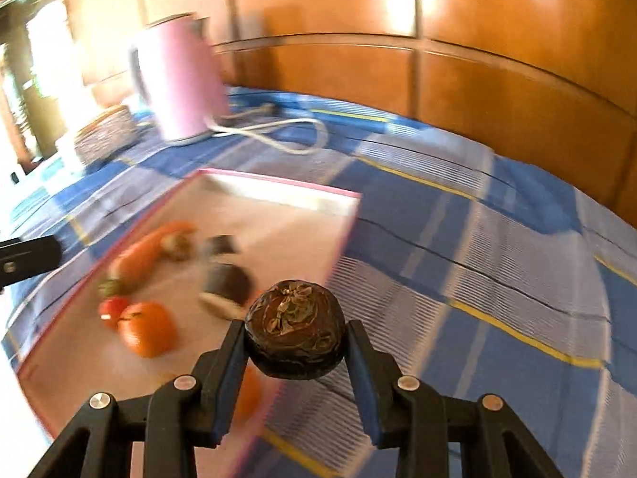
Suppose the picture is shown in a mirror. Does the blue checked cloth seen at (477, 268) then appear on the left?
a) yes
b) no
a)
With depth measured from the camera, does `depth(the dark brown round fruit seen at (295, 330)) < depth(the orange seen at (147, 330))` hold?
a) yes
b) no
a)
